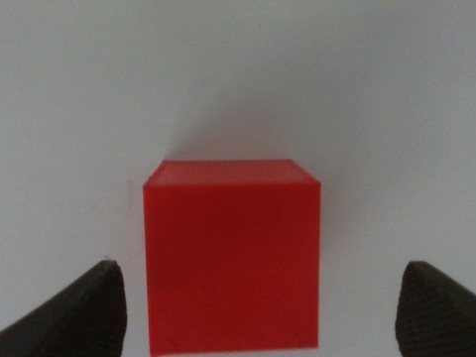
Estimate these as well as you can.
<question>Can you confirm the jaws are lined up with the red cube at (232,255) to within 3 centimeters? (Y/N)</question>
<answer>Y</answer>
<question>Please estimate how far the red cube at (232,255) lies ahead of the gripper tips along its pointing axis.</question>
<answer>Still 0.6 centimeters.</answer>
